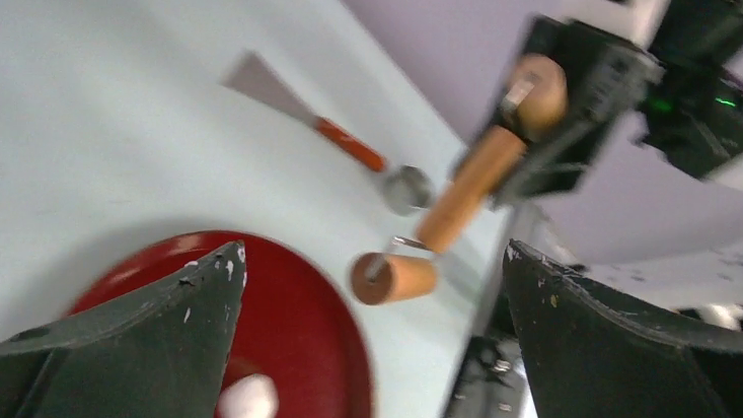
- Relative to the orange handle at <328, 129>, how far left/right, up/down and forward/back is the light wooden handle at <499, 151>, using the camera's directions?
(A) 14.2 centimeters to the right / 6.3 centimeters down / 32.6 centimeters back (B) 14.2 centimeters to the left / 6.3 centimeters up / 32.6 centimeters back (C) 14.2 centimeters to the left / 6.3 centimeters down / 32.6 centimeters back (D) 14.2 centimeters to the right / 6.3 centimeters up / 32.6 centimeters back
- A
- The wooden rolling pin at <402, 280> is where the orange handle at <328, 129> needs to go. Does it have to move closer to the camera or farther from the camera?
(A) farther (B) closer
- B
- To reach the wooden rolling pin, which vertical direction in the picture must the orange handle at <328, 129> travel?
(A) down (B) up
- A
